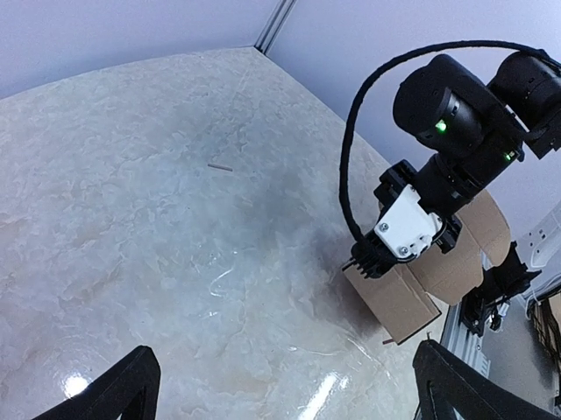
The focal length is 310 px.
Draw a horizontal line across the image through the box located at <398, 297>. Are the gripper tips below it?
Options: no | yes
yes
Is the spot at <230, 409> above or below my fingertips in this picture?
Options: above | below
below
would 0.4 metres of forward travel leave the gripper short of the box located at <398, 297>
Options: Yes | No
No
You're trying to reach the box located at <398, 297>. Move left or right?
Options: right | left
right
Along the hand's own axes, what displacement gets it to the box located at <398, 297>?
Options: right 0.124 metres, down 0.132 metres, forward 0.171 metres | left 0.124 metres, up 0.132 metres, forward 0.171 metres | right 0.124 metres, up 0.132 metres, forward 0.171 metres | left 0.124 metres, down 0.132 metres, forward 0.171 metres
right 0.124 metres, down 0.132 metres, forward 0.171 metres
